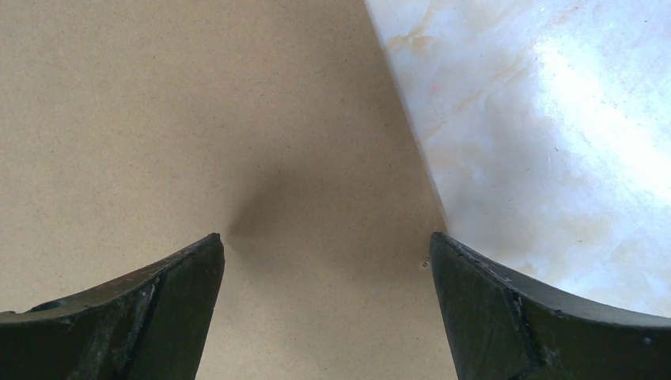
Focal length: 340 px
Query: How long would a straight line from point (x=243, y=188) to point (x=24, y=56) be? [cm] Leave out the unit.
Result: 15.8
Query: Quick sanity check: point (x=468, y=72) more than 27 centimeters out from the camera? (Y/N)
Result: N
Query: What's the distance to point (x=243, y=188) from the camera position? [cm] Leave out the unit.
Result: 18.1
Query: Kindly provide the distance between point (x=127, y=238) and point (x=468, y=72). [cm] Leave out the unit.
Result: 20.3
Query: Let me know the depth of point (x=24, y=56). [cm] Leave out the unit.
Result: 20.1
